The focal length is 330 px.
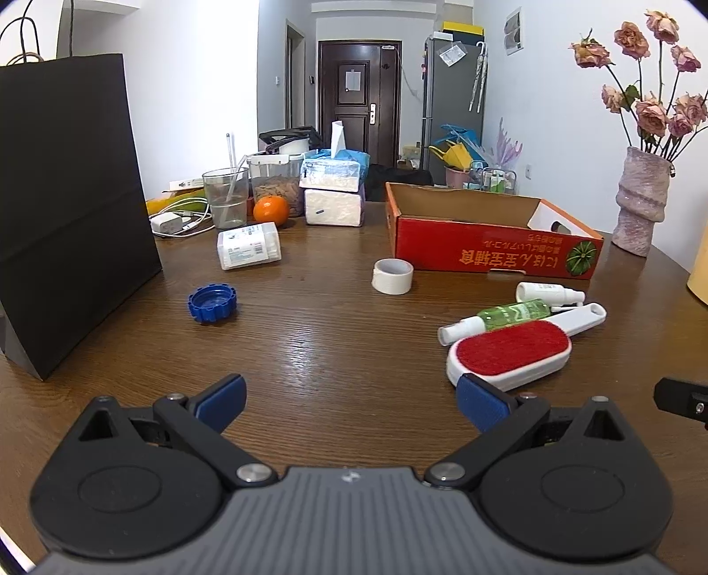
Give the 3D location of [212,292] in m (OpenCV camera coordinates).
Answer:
(-0.156, -0.003, 0.345)

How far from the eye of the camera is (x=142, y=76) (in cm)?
218.9

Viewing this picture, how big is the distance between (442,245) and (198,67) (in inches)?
118.54

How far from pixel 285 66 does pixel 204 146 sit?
1.26 m

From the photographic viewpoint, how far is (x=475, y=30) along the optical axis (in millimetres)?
2228

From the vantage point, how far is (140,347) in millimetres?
282

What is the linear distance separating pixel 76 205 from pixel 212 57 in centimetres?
286.2

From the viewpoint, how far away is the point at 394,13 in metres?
3.27

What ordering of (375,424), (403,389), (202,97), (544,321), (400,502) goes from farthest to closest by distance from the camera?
(202,97) > (544,321) > (403,389) > (375,424) > (400,502)

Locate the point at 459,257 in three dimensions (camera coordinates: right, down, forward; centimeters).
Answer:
(13.9, -5.0, 41.6)

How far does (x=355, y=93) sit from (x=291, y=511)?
497.9 centimetres

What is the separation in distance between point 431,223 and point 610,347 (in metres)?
0.27

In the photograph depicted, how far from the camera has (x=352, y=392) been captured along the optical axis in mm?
249

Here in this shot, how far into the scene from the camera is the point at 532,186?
169.2 cm

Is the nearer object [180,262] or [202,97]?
[180,262]

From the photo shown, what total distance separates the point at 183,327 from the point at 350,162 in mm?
363

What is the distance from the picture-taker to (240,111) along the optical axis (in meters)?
2.40

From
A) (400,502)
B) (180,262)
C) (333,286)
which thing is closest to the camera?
(400,502)

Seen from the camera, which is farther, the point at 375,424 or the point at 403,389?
the point at 403,389

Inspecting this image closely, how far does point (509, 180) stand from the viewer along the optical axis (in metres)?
1.91

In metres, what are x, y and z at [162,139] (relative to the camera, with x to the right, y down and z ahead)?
(-1.827, -1.493, 2.536)

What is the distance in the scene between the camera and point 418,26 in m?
3.40
